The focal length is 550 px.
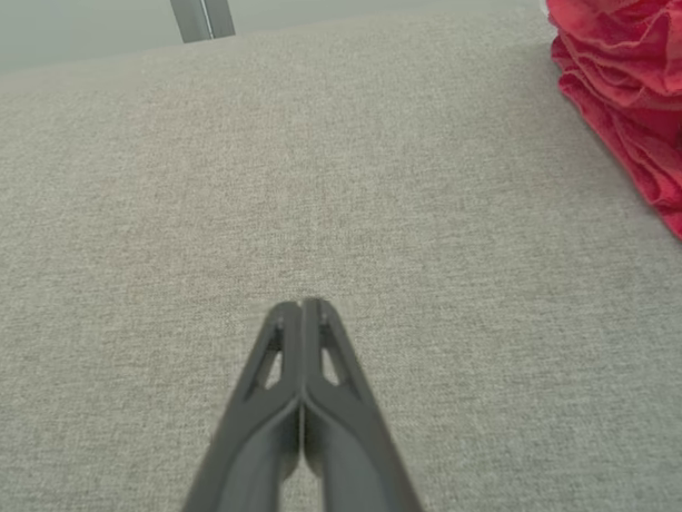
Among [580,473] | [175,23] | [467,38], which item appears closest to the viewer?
[580,473]

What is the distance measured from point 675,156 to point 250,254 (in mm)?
173

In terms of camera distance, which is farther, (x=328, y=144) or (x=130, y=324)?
(x=328, y=144)

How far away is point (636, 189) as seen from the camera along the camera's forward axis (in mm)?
229

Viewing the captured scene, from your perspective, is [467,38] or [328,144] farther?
[467,38]

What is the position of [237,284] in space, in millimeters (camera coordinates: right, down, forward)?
(-40, 11, 209)

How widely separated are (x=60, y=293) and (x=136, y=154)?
0.096 metres

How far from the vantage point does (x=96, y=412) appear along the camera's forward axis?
0.176 metres

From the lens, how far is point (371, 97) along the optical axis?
297 mm

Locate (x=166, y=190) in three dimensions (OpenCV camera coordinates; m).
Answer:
(-0.083, -0.031, 0.253)

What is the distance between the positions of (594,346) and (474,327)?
3.7 centimetres

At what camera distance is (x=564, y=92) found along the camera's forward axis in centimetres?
27.8

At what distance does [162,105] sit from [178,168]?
0.076m

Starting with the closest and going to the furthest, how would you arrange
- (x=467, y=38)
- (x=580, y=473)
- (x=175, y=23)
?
(x=580, y=473), (x=467, y=38), (x=175, y=23)

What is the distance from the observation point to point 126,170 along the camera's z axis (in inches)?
10.56

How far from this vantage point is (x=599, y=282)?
199 millimetres

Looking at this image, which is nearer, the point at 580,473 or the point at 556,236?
the point at 580,473

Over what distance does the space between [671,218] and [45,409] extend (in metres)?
0.236

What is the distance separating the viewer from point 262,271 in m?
0.212

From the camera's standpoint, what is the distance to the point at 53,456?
0.543ft

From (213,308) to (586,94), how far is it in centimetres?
19.5

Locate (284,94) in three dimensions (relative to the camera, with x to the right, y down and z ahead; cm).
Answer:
(-3.2, -9.1, 30.9)

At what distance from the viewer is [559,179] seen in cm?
23.6
